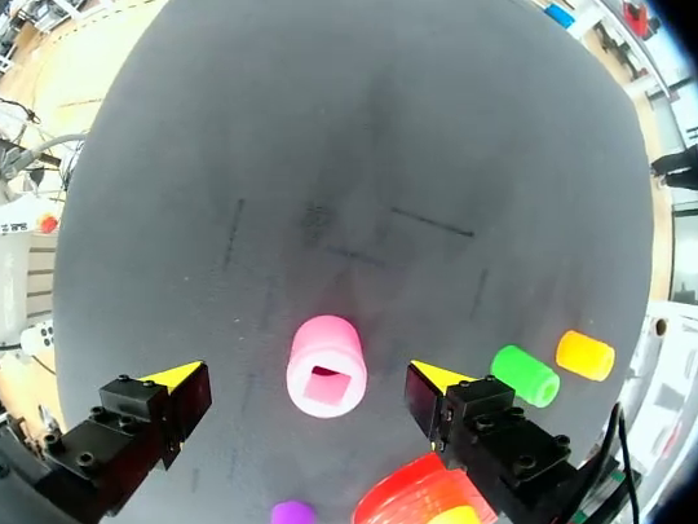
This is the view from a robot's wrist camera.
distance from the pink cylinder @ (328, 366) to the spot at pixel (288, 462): 4.7 inches.
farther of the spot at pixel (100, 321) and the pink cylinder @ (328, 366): The spot at pixel (100, 321).
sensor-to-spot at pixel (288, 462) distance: 6.3 inches.
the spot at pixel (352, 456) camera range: 6.4 inches.
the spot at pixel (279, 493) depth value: 6.3 inches.
